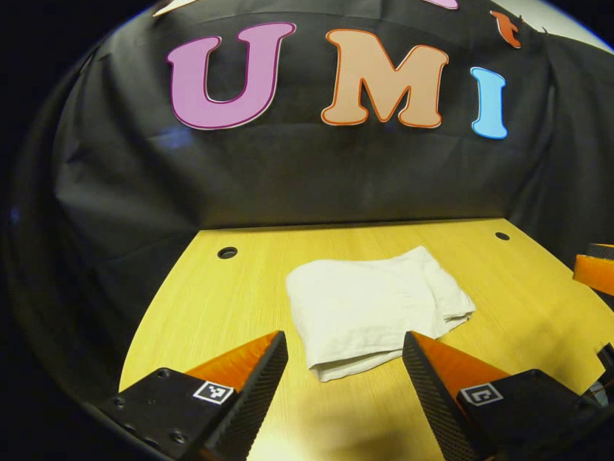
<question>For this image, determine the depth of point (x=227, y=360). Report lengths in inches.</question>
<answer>4.1</answer>
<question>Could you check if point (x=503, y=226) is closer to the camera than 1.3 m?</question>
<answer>Yep</answer>
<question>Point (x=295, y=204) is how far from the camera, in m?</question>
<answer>0.635</answer>
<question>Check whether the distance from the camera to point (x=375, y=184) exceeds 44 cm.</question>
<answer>Yep</answer>
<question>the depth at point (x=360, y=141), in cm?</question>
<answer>51.9</answer>
